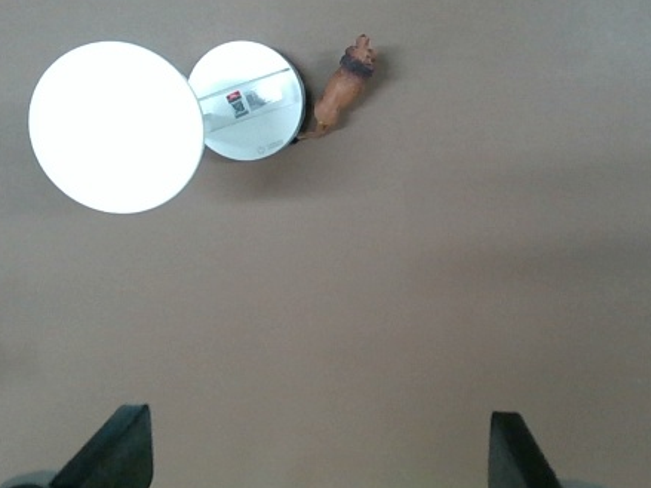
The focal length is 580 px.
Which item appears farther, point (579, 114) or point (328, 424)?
point (328, 424)

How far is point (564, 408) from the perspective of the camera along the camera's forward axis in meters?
0.66

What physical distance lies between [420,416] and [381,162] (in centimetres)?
30.0

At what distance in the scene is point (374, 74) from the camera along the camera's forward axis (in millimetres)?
591

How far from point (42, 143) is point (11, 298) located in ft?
1.15

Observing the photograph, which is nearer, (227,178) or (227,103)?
(227,103)

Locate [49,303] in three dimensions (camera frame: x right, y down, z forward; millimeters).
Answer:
(-316, 68, 676)

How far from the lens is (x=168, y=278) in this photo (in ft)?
2.16

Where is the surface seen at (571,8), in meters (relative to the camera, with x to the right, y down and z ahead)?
(0.250, -0.240, 0.561)

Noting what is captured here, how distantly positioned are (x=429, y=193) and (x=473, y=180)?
1.95 inches

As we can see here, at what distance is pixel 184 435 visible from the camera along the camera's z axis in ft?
2.31

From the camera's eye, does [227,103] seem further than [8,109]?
No

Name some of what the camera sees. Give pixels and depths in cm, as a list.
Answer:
- lion statue [344, 91]: 54.3 cm

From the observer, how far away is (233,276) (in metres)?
0.65

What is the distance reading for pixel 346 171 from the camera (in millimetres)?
615

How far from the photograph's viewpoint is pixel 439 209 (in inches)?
24.28

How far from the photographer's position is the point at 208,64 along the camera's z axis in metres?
0.57

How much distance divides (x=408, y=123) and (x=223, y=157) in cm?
20.1
